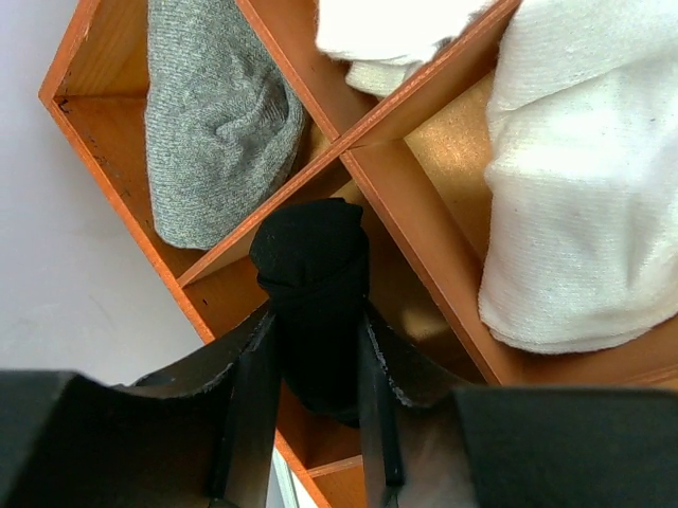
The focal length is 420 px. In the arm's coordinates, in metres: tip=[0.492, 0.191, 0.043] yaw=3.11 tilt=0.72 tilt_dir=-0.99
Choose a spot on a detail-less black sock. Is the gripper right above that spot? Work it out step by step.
Detail-less black sock: at (309, 249)
Spot straight below the gripper: (320, 305)
Offset right in the picture ≈ 0.010 m, ignoring height (the point only appears left of the landing spot because of the viewpoint)
Offset up in the picture ≈ 0.029 m
Picture right, in the arm's axes = (cos(yaw), sin(yaw)) = (cos(3.11), sin(3.11)) = (-1.000, 0.032)
Picture up, in the arm's axes = (-sin(yaw), cos(yaw)) = (-0.032, -1.000)
Move = offset right × picture right + offset up × picture up = 0.010 × (-1.000, 0.032) + 0.029 × (-0.032, -1.000) = (-0.011, -0.029) m
Goal = tip + move = (0.492, 0.191) + (-0.011, -0.029) = (0.481, 0.162) m
Length of the move = √((-0.011)² + (-0.029)²) = 0.031 m
Lined up (within 0.02 m)? 0.031 ≥ 0.02, so no
